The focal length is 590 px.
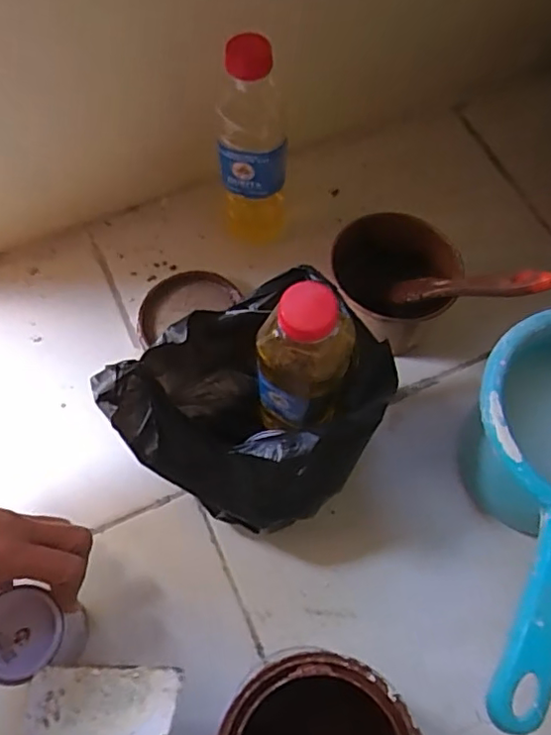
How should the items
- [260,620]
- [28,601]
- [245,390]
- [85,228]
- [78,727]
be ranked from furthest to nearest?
[85,228] → [245,390] → [260,620] → [28,601] → [78,727]

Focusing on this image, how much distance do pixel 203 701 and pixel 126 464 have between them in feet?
0.59

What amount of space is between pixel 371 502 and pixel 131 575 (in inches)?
7.39

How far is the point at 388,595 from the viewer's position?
43.0 cm

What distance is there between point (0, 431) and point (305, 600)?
282mm

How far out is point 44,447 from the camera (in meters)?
0.47

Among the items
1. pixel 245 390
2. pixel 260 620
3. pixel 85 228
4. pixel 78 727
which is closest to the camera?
pixel 78 727

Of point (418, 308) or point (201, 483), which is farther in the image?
point (418, 308)

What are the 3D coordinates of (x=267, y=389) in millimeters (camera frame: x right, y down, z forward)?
(-5, 15, 382)

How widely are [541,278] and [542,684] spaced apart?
24.1 centimetres

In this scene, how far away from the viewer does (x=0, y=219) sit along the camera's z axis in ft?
1.70

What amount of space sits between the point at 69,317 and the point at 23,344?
0.05 meters

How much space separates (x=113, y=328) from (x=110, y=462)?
12.1cm

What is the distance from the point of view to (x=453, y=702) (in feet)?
1.31

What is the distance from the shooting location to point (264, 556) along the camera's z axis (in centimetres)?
43.9

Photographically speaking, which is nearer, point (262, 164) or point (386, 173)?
point (262, 164)

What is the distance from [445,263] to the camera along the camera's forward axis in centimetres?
47.9

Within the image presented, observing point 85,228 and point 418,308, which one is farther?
point 85,228

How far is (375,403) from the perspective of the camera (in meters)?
0.36

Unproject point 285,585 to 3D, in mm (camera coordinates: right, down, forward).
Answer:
(8, 161, 433)

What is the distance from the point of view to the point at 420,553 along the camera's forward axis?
0.44 metres

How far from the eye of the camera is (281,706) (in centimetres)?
37.2

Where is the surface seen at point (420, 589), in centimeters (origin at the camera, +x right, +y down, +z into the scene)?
(10.7, 16.4, 43.1)
